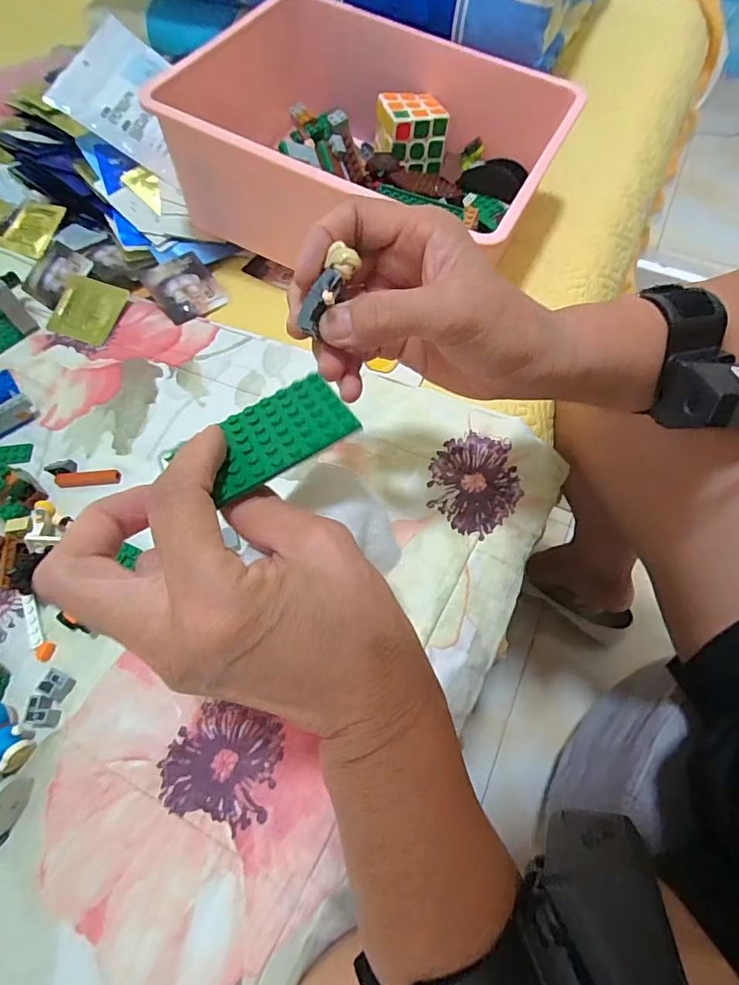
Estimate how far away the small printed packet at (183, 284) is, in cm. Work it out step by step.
Edge pixels: (165, 262), (202, 318)
Physical size ≈ 6.4 cm
Size in pixels = √((202 − 165)² + (318 − 262)²) = 67 px
Focal length ≈ 490 px
Depth = focal length × physical size ÷ size in pixels = 490 × 6.4 ÷ 67 = 46.8 cm
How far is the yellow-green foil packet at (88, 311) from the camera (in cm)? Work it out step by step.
Edge pixels: (104, 283), (73, 341)
Physical size ≈ 6.2 cm
Size in pixels = √((104 − 73)² + (341 − 283)²) = 66 px
Depth = focal length × physical size ÷ size in pixels = 490 × 6.2 ÷ 66 = 46.0 cm
